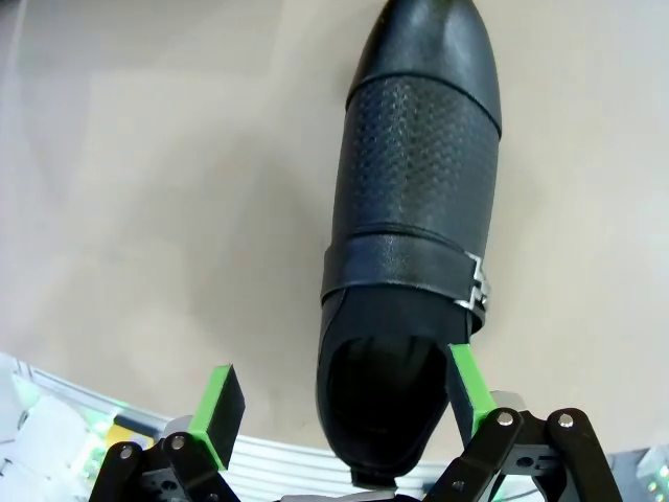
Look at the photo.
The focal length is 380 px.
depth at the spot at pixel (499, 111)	6.8 inches
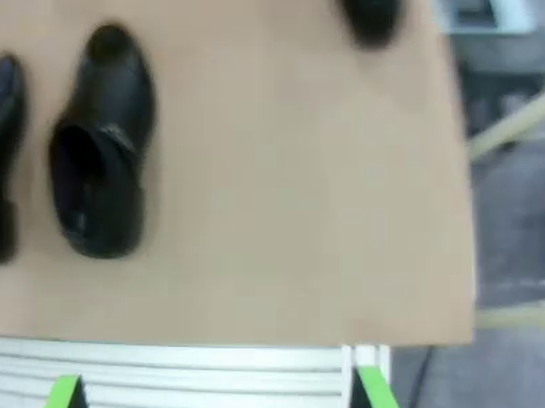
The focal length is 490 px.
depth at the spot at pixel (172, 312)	19.3 inches
